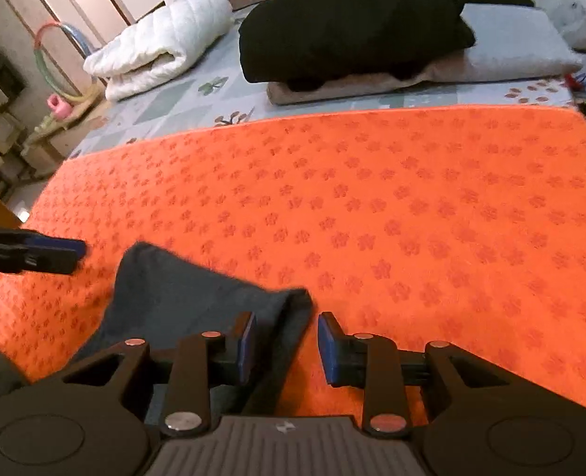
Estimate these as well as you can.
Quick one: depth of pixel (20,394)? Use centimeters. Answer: 5.1 centimeters
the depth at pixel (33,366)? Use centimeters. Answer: 27.2 centimeters
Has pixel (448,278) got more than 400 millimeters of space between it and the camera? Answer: no
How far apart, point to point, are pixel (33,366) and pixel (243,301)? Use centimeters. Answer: 27.4 centimeters
